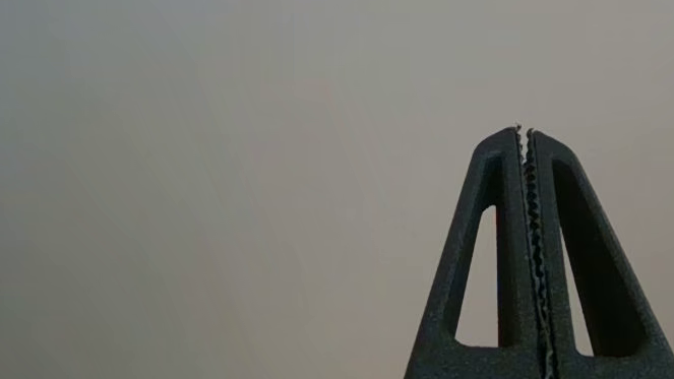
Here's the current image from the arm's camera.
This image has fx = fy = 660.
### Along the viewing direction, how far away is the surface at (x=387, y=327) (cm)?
67.8

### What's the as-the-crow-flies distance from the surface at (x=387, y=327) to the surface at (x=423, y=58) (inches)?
11.9

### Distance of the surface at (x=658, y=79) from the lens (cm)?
49.1

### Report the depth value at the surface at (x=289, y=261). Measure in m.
0.629

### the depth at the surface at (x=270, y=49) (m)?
0.504

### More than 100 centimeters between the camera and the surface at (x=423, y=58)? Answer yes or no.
No

